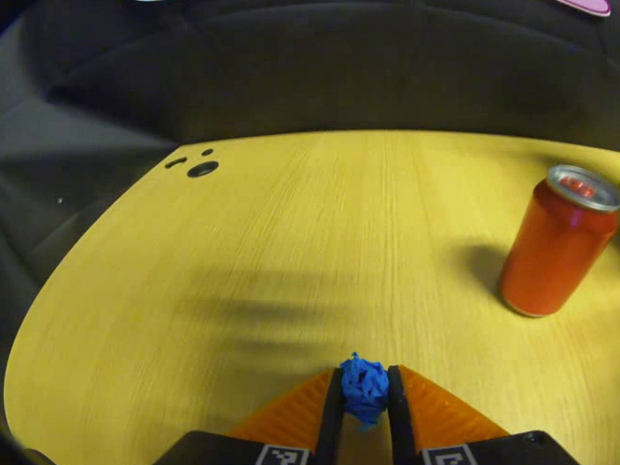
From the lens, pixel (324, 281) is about 24 centimetres away.
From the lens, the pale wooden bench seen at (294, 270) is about 25 centimetres away.
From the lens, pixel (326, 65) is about 39 centimetres away.
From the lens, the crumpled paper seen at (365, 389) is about 12 centimetres away.
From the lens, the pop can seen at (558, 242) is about 13 centimetres away.
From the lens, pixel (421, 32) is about 31 centimetres away.
